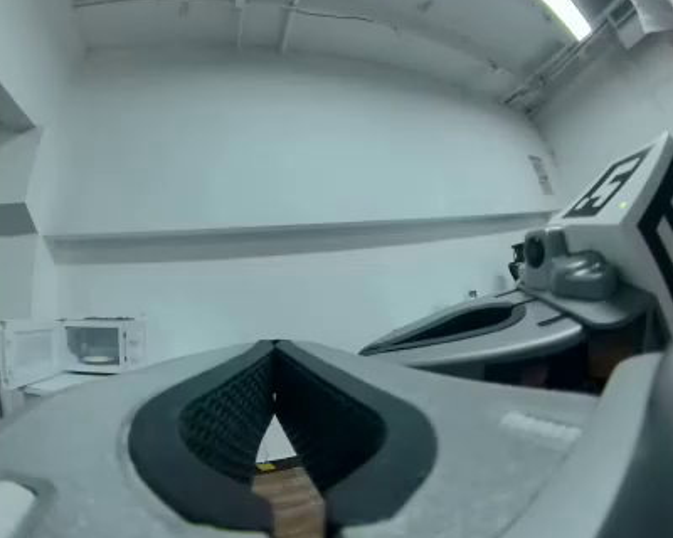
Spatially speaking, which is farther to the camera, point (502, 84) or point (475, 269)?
point (502, 84)

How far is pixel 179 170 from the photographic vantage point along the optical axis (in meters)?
1.225

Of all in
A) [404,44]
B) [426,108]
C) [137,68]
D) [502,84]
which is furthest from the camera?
[502,84]

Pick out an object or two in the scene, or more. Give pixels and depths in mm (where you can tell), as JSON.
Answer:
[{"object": "white microwave", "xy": [98, 342], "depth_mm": 995}, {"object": "white table", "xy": [54, 380]}]

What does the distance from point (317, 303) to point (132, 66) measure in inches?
88.19

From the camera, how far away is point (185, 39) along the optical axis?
1249 millimetres

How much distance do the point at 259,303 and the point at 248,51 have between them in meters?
2.023

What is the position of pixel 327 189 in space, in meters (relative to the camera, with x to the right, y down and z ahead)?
(-0.052, -0.528, 1.629)

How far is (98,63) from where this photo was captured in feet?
3.181

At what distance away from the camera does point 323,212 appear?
159.2 centimetres

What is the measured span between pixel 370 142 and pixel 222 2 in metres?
1.582

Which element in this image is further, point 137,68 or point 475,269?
point 475,269

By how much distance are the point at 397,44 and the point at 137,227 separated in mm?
2687

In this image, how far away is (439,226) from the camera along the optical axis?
85.99 inches

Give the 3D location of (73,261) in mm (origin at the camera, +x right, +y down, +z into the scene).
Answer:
(-1538, 33, 1020)

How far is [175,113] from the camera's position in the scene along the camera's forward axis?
1.238 metres

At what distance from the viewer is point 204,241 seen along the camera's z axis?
1386mm

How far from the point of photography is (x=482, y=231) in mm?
2425
